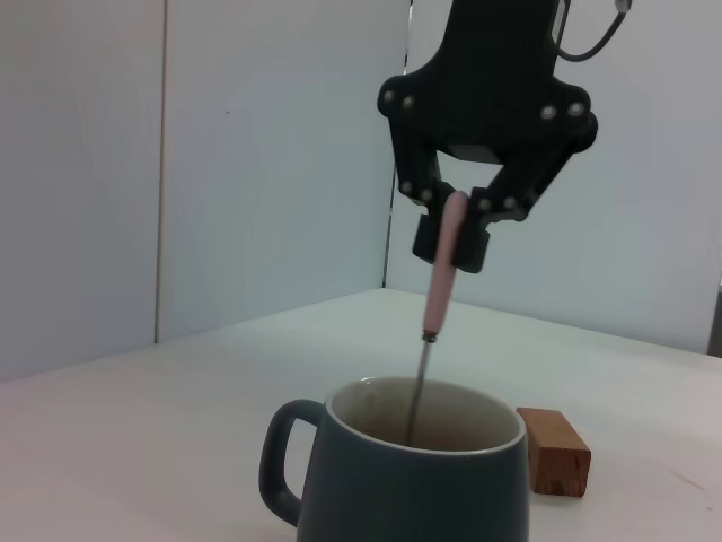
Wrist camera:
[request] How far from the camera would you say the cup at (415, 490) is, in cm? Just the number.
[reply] 22.7
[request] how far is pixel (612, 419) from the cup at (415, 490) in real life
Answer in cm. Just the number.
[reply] 35.8
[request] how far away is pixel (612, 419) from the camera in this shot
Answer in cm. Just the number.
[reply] 53.4
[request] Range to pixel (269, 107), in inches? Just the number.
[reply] 27.2
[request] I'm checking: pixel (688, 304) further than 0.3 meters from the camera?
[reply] yes
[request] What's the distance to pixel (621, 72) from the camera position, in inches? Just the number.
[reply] 31.2
